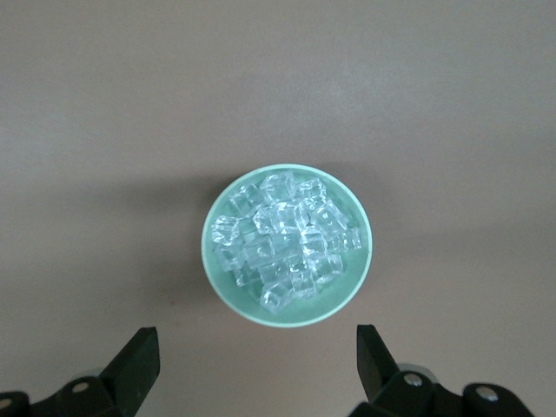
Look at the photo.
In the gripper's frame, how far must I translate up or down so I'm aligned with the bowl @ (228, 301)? 0.025 metres down
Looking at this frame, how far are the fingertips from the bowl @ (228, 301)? 0.110 metres
